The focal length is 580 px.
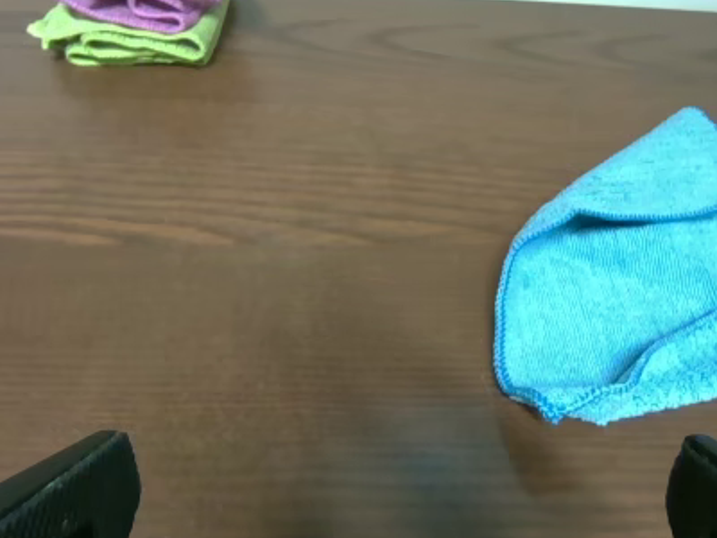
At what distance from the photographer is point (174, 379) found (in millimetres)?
262

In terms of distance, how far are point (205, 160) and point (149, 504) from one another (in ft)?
0.699

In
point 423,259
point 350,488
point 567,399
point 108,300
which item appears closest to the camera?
point 350,488

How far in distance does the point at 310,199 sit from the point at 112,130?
0.480 feet

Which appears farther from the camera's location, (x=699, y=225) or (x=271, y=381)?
(x=699, y=225)

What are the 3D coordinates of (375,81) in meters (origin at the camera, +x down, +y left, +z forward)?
(-0.144, -0.014, 0.446)

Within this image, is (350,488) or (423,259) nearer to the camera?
(350,488)

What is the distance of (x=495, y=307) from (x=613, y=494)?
102mm

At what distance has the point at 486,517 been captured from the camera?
8.81 inches

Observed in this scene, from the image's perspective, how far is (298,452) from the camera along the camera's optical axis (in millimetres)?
240

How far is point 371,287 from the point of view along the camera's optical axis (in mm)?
302

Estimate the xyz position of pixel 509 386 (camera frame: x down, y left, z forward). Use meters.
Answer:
(0.053, -0.069, 0.261)

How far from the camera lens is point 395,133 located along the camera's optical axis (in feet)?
1.309

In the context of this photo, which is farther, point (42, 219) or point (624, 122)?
point (624, 122)

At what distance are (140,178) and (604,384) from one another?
0.925ft

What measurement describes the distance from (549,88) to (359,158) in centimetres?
18.4

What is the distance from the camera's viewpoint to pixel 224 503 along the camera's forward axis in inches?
8.91

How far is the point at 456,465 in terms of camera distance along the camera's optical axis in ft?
0.780

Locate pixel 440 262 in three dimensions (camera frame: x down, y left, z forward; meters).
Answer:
(-0.004, -0.045, 0.316)

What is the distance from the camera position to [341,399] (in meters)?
0.257

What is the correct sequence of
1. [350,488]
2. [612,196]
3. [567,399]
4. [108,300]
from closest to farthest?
[350,488] < [567,399] < [108,300] < [612,196]

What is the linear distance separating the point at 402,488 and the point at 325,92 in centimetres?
29.9

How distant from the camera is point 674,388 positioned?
26.2 centimetres
